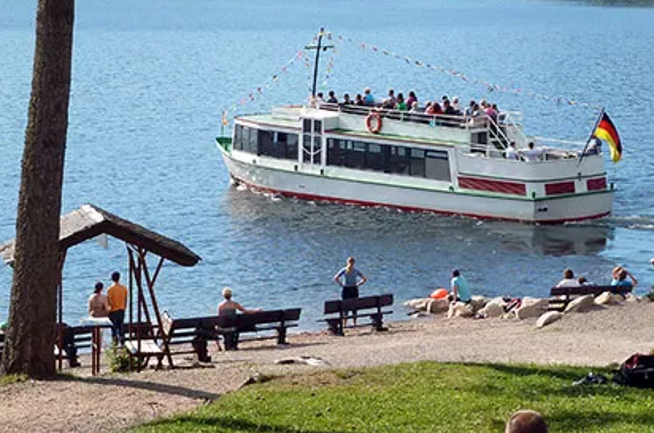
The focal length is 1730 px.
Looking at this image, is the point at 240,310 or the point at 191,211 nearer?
the point at 240,310

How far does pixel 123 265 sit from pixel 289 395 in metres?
30.6

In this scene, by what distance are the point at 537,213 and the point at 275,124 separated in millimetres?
10537

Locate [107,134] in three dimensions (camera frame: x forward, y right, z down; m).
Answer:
(80.27, -10.12, -3.80)

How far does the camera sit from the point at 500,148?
53043mm

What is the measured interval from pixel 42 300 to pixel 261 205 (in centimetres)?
3733

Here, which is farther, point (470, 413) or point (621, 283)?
point (621, 283)

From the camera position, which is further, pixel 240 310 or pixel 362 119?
pixel 362 119

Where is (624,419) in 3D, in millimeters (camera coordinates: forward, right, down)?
(14858, 2573, 1757)

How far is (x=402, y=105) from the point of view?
5502 cm

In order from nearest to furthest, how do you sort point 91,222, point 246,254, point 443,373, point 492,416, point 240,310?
point 492,416, point 443,373, point 91,222, point 240,310, point 246,254

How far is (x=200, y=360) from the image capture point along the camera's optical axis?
25244 mm

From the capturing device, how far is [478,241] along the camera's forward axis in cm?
5067

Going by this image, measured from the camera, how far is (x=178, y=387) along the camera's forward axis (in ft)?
65.8

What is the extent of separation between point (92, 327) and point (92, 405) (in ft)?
23.1

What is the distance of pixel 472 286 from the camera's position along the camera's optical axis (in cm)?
4418

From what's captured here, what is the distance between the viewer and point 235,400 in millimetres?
17688

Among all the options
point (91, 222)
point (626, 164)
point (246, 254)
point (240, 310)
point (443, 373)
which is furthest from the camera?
point (626, 164)

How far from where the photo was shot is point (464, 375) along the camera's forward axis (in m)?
18.7

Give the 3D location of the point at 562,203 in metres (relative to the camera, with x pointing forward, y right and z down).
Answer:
(52.01, 7.12, -0.38)

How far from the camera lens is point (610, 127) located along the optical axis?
48095 mm

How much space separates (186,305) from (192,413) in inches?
966

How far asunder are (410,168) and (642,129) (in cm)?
2709
